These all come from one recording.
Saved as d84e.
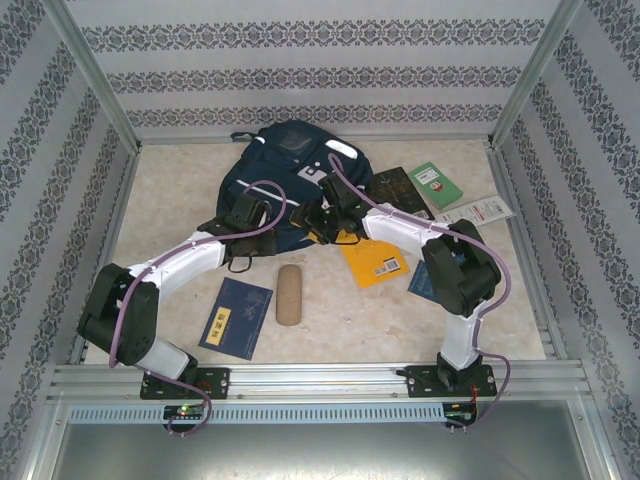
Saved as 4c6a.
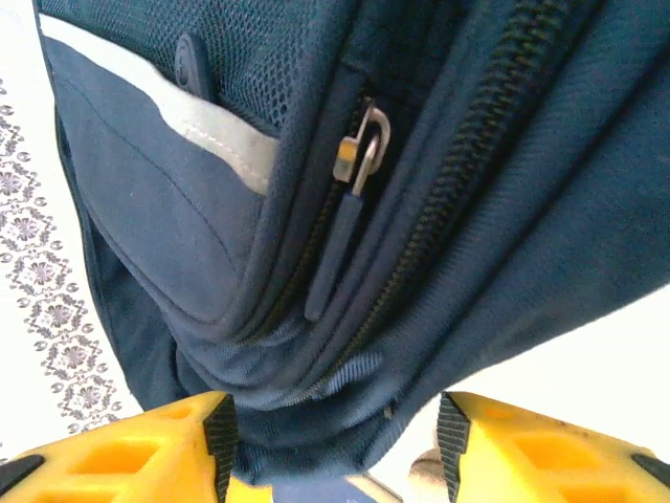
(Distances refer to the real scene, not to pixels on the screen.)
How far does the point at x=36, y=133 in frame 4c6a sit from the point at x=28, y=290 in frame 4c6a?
Approximately 7.9 inches
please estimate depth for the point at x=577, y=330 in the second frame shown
Approximately 5.4 inches
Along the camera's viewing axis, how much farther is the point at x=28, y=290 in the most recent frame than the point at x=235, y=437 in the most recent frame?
Approximately 16.6 inches
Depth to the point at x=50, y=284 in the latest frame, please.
Approximately 20.9 inches
